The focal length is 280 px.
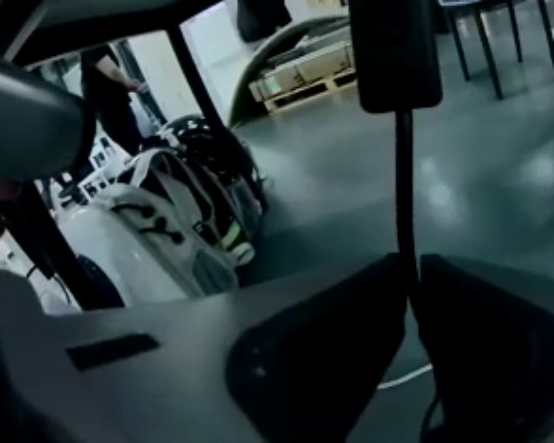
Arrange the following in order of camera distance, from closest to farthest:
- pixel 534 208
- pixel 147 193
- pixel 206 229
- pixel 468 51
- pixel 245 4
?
pixel 534 208
pixel 147 193
pixel 206 229
pixel 468 51
pixel 245 4

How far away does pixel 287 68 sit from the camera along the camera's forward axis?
2.091 meters

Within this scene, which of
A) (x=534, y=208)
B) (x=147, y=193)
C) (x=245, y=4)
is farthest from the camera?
(x=245, y=4)

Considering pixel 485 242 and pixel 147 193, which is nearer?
pixel 485 242

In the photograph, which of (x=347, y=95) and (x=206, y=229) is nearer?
(x=206, y=229)

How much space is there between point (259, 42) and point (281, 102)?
1.040m

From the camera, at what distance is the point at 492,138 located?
678 millimetres

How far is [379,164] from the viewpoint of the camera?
962 millimetres

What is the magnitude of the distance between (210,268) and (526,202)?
769 mm

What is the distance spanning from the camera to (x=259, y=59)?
2.149m

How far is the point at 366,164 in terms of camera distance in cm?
100.7

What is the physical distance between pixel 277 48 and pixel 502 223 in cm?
216.1

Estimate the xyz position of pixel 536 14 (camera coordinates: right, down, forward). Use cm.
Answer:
(202.3, -163.6, 123.9)

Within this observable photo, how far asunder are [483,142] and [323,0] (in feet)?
8.788

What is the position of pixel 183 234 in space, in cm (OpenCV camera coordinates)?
(-22.0, 3.6, 75.0)

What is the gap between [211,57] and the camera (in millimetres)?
3017

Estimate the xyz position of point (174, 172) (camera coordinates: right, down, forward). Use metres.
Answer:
(-0.279, -0.118, 0.825)

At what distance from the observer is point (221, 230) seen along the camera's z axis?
891 millimetres

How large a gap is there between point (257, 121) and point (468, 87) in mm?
1762

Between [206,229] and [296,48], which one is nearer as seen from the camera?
[206,229]

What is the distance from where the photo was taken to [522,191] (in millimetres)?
500

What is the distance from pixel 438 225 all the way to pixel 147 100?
401.6cm

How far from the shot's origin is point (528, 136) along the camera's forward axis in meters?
0.585
